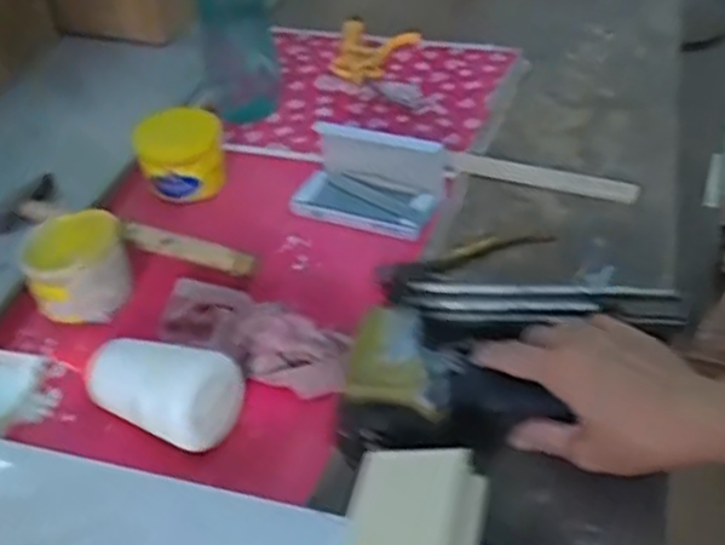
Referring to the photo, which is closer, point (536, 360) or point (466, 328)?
point (536, 360)

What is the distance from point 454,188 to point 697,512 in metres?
0.369

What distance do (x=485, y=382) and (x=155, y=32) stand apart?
74.4cm

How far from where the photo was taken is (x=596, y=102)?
89.1cm

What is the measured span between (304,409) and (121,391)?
0.124 m

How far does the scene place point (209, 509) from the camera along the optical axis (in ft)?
1.634

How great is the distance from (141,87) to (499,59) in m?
0.413

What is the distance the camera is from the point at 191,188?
2.570ft

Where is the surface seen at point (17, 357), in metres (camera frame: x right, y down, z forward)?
(-0.262, 0.065, 0.634)

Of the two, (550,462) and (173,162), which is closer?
(550,462)

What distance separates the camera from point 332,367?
0.588 meters

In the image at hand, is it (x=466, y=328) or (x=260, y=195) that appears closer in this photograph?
(x=466, y=328)

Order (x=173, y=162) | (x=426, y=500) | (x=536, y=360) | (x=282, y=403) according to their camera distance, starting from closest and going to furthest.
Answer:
1. (x=426, y=500)
2. (x=536, y=360)
3. (x=282, y=403)
4. (x=173, y=162)

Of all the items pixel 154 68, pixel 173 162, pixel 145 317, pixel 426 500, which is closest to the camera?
pixel 426 500

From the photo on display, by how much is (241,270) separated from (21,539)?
267mm

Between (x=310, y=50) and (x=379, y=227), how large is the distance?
404 millimetres

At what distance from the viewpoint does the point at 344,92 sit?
942 mm

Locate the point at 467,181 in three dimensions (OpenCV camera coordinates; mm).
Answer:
(100, -87, 783)

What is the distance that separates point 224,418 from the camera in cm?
54.2

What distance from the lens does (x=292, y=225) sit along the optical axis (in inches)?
30.78

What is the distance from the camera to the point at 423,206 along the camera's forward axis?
0.732 metres

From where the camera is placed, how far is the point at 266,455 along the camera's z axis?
0.559m

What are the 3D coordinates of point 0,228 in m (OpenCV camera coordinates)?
(-0.319, -0.039, 0.735)
